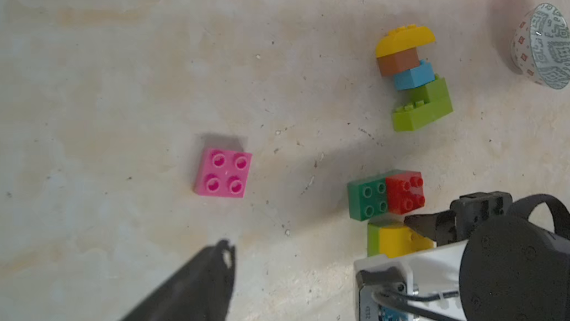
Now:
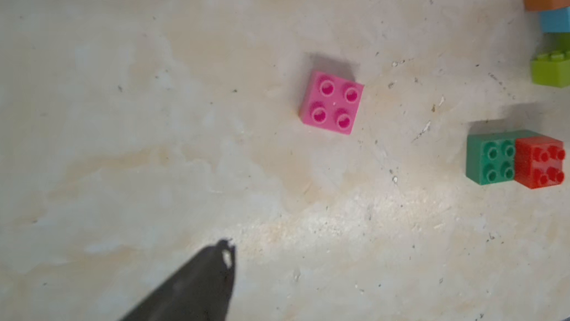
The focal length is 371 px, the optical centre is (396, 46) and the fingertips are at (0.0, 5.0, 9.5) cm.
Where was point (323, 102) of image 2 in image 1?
[216, 173]
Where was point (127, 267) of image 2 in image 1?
out of view
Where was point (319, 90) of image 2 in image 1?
[211, 163]
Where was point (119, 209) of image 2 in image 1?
[5, 316]
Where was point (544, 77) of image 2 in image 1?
[402, 125]
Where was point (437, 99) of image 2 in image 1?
[318, 156]
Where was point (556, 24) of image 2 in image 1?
[404, 83]
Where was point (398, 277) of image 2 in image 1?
out of view
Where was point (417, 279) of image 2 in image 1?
out of view
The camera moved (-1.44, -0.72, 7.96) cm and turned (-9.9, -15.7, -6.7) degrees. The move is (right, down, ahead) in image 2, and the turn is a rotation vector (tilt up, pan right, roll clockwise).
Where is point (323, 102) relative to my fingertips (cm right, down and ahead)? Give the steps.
In image 1: (216, 173)
Lens distortion: small, but non-square pixels can throw off triangulation
Depth by eye ~ 23.0 cm
Right of the camera ~ -4.6 cm
Down from the camera ~ 3.3 cm
Offset = (right, down, depth) - fingertips = (-4.6, 3.3, 23.0) - (0.0, 5.0, 9.5) = (-4.6, -1.7, 13.5) cm
Is that point where the fingertips would close? no
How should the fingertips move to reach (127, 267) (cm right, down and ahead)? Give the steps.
In image 1: out of view, so can't triangulate
Depth by eye ~ 20.9 cm
Right of the camera ~ -15.3 cm
Down from the camera ~ 11.6 cm
Offset = (right, down, depth) - fingertips = (-15.3, 11.6, 20.9) - (0.0, 5.0, 9.5) = (-15.3, 6.6, 11.4) cm
Is that point where the fingertips would close? no
